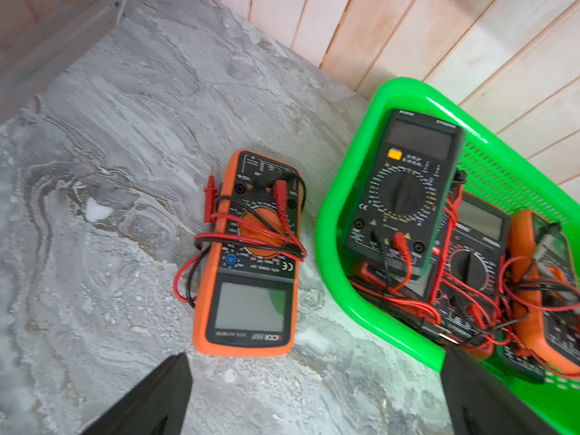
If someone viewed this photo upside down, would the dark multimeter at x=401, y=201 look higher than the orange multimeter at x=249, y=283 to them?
No.
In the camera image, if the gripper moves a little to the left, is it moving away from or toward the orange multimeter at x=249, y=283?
Toward.
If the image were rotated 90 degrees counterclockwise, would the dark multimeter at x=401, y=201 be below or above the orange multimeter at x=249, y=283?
Above.
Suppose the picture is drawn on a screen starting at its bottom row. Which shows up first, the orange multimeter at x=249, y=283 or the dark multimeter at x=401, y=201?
The orange multimeter.
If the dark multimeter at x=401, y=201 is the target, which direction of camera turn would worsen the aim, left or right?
Left.
